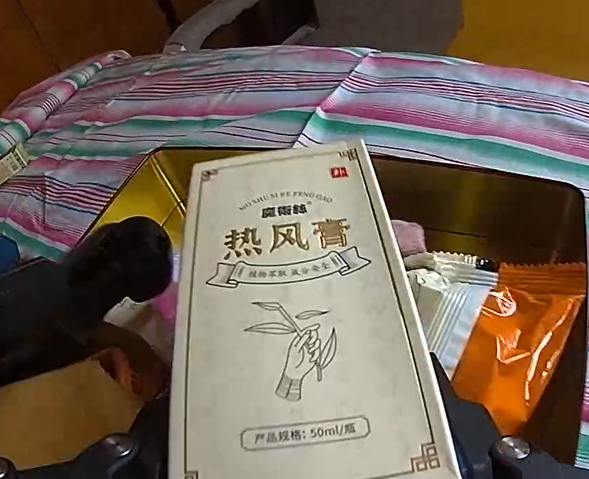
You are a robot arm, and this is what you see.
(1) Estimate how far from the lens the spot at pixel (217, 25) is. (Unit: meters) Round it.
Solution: 0.74
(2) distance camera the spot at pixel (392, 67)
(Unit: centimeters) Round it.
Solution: 37
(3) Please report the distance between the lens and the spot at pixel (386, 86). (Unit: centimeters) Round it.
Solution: 35
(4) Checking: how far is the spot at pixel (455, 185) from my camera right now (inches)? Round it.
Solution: 8
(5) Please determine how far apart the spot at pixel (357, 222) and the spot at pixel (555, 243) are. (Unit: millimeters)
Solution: 150
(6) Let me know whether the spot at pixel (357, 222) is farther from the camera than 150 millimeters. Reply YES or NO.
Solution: NO
